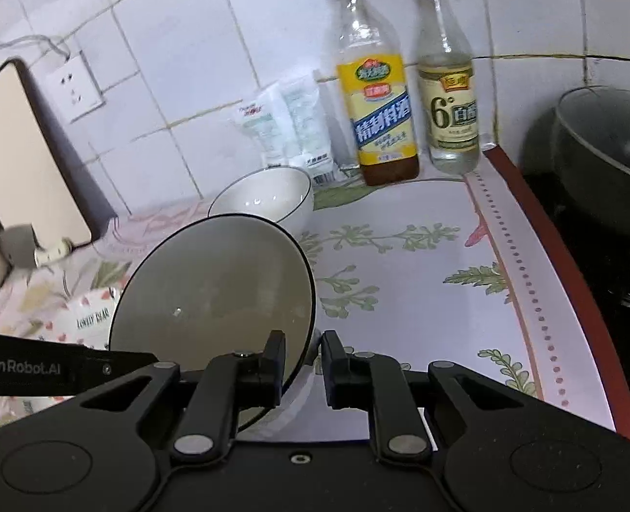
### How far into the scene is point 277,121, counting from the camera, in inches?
16.7 in

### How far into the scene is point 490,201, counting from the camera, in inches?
14.6 in

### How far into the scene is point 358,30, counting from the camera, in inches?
13.2 in

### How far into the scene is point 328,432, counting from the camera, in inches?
9.4 in

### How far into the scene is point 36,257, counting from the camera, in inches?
21.9 in

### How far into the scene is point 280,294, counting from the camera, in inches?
6.8 in

